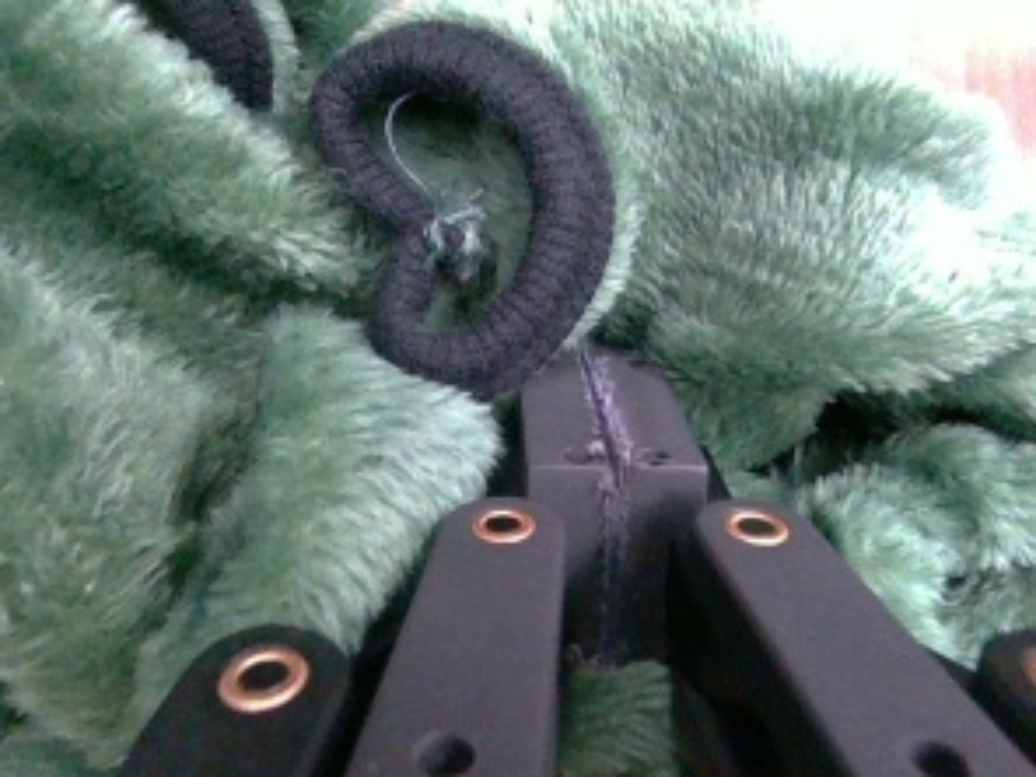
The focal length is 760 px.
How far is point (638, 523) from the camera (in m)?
0.08
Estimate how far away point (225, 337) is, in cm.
9.5
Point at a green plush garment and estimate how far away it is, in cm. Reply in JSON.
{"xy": [113, 463], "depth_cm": 8.3}
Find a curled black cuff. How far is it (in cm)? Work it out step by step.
Pixel: (446, 61)
Endpoints: (428, 22), (523, 380)
Apparent size = √((523 - 428)² + (380 - 22)²) = 370 px
Real size ≈ 4.3 cm
Distance = focal length · real size / apparent size = 760 · 4.3 / 370 = 8.8 cm
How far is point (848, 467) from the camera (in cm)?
9.5
